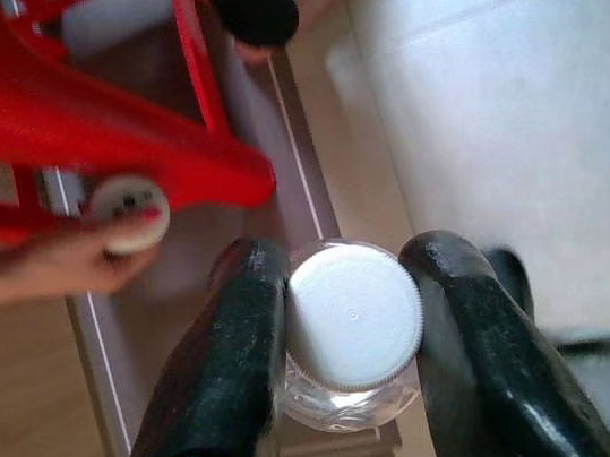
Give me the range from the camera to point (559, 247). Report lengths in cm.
Approx. 57.7 cm
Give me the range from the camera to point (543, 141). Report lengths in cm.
Approx. 58.4 cm
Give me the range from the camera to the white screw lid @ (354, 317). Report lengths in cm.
Approx. 8.3 cm
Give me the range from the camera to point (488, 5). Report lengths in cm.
Approx. 60.5 cm
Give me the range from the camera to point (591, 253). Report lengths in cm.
Approx. 56.6 cm
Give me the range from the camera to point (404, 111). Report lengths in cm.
Approx. 63.7 cm
